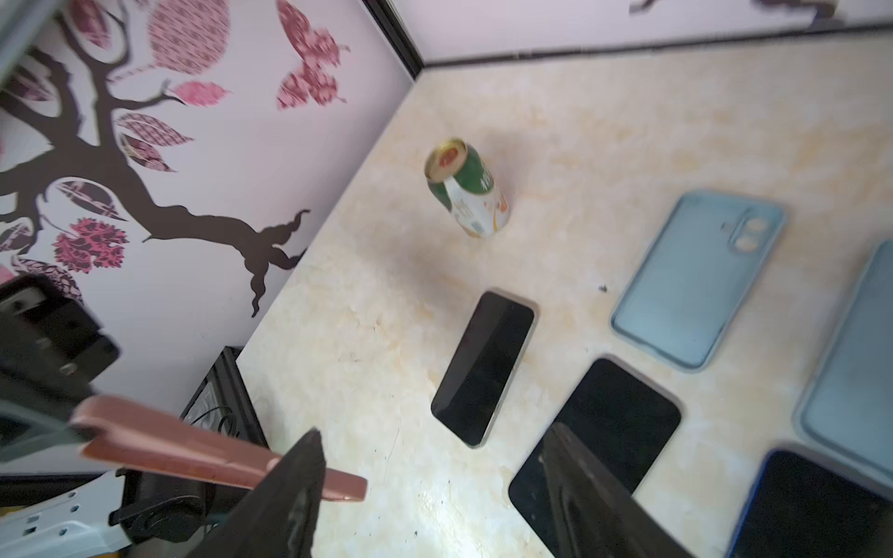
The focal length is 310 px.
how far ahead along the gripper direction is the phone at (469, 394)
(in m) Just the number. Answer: 0.181
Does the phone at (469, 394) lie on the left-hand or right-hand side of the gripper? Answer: right
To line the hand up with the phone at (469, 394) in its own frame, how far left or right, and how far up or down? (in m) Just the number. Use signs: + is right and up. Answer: [0.034, -0.173]
